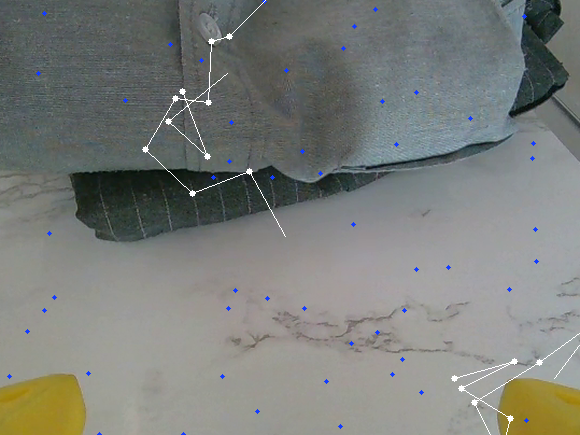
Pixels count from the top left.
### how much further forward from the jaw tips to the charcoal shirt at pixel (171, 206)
About 9.6 centimeters.

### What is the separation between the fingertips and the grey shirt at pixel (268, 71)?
approx 12.2 centimeters

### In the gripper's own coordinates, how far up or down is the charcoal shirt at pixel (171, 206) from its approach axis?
That's 0.9 centimeters up, gripper frame.

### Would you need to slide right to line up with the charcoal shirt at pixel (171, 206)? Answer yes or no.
No

